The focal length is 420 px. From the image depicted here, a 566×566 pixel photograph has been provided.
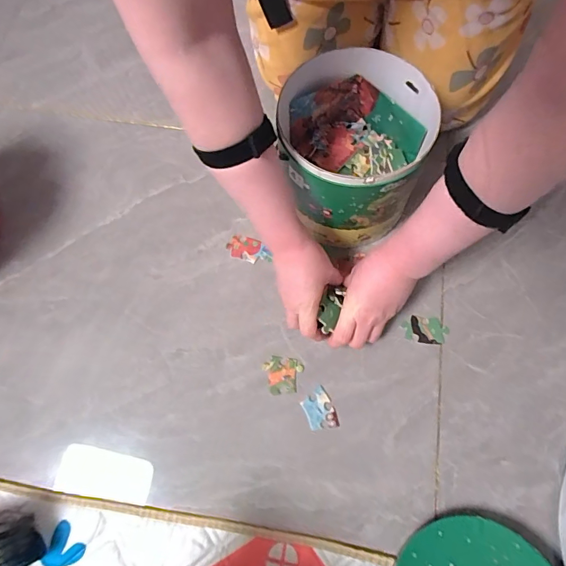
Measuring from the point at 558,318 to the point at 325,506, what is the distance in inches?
15.06

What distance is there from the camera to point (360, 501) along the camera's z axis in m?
0.499

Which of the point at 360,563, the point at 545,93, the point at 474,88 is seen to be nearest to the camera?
the point at 545,93

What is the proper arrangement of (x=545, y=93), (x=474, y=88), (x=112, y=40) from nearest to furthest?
(x=545, y=93), (x=474, y=88), (x=112, y=40)

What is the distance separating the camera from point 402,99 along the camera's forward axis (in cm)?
48.1

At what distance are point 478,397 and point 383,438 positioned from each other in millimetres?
128

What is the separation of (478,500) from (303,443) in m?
0.201

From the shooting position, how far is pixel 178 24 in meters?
0.279

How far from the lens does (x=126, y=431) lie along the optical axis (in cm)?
53.7

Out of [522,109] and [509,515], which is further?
[509,515]

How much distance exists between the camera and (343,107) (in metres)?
0.550

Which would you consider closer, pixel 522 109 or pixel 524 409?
pixel 522 109

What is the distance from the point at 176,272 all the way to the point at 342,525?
14.46 inches

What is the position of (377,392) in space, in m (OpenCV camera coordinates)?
(0.117, 0.133, 0.536)

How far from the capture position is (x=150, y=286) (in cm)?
58.8

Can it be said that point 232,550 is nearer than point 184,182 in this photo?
Yes

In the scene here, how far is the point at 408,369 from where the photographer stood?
1.775ft

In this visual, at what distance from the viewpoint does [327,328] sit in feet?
1.688

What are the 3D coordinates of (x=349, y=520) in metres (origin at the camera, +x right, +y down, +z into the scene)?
(0.074, 0.259, 0.497)

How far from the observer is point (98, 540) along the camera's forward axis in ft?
1.633

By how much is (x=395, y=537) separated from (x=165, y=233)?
0.472m

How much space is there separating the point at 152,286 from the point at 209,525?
0.296 metres

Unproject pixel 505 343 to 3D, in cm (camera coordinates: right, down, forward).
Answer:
(28.7, 7.5, 55.2)
